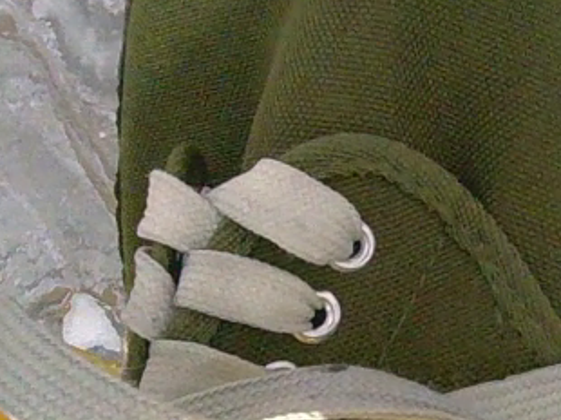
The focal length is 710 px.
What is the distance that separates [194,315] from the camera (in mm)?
104

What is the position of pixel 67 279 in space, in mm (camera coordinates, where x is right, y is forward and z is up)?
(-59, 211, -20)

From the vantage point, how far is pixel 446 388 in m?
0.10

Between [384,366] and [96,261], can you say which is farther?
[96,261]

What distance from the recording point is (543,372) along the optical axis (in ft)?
0.32

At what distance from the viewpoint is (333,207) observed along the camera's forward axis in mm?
103

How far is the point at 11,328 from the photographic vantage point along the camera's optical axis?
0.09 m

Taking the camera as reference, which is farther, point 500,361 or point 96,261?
point 96,261

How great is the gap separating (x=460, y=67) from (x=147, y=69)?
0.07m

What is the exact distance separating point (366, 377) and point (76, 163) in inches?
5.55

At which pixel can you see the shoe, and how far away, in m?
(391, 24), 0.111 m

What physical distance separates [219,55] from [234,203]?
4.5 centimetres

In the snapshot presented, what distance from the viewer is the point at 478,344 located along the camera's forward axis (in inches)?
4.08

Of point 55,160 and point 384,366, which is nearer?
point 384,366

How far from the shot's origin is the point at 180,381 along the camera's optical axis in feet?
0.32

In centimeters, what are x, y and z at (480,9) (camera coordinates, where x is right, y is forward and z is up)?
(3.1, 10.7, 3.1)

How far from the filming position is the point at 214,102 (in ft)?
0.46
